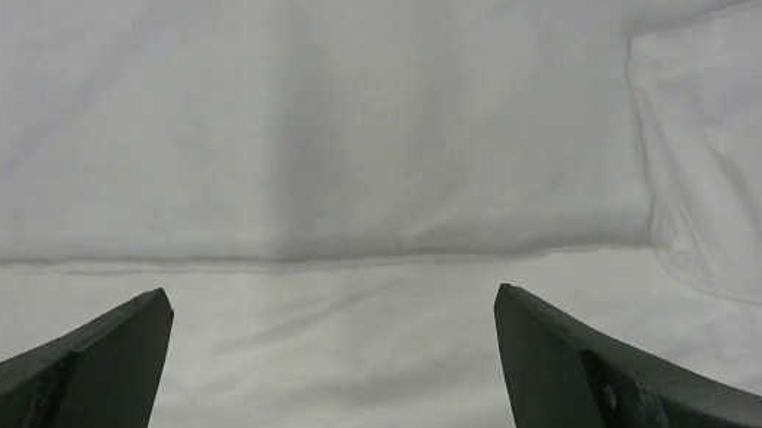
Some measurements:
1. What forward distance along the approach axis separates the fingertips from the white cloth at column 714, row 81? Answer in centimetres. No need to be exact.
About 15 cm, forward only.
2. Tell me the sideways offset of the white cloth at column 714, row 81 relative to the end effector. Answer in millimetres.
188 mm right.
